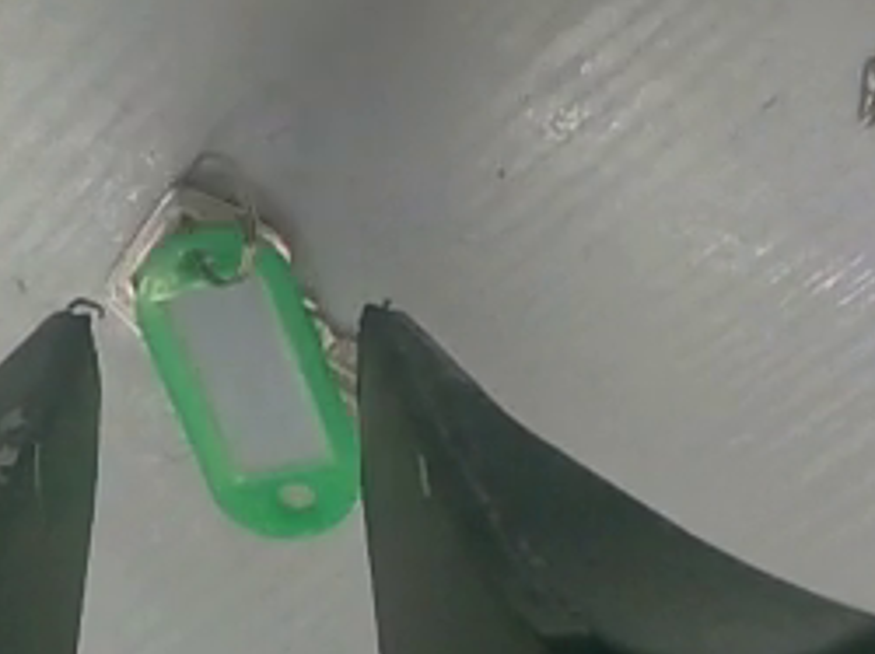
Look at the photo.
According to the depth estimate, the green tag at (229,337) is 18.8 centimetres from the camera.
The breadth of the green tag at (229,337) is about 2.2 centimetres.
